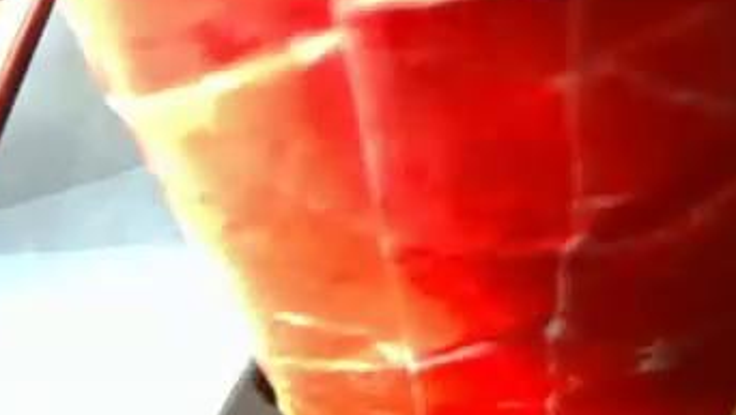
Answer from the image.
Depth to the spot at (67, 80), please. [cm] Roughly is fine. around 31 cm
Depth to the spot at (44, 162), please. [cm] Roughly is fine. around 28 cm
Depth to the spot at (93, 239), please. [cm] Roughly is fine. around 25 cm
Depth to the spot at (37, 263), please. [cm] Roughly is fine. around 24 cm
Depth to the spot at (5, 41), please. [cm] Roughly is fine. around 33 cm
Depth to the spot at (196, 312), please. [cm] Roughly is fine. around 23 cm
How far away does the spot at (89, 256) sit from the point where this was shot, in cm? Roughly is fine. around 25 cm
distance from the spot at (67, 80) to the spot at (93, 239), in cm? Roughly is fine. around 9 cm
